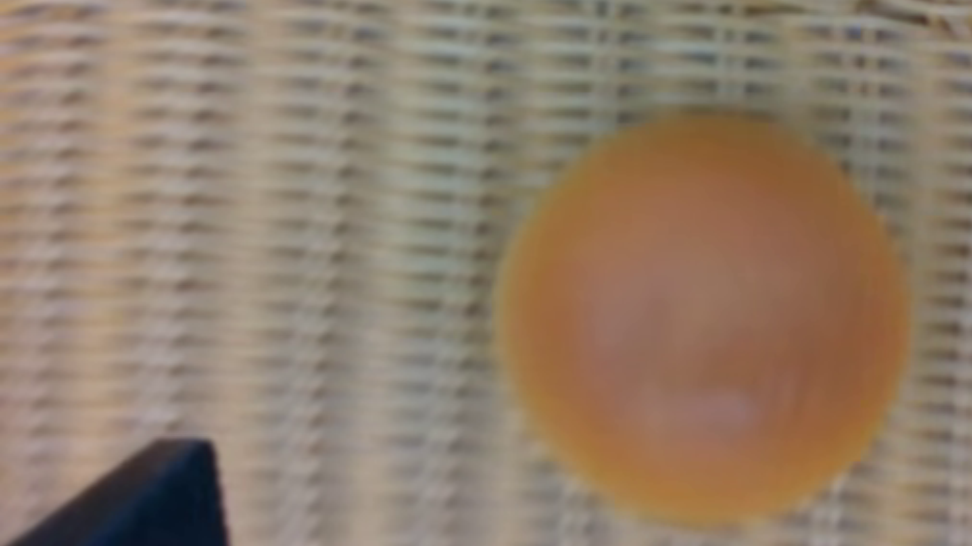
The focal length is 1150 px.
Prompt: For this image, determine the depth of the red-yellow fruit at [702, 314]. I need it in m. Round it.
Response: Roughly 0.17 meters from the viewpoint.

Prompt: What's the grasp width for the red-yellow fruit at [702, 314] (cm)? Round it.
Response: About 7 centimeters.

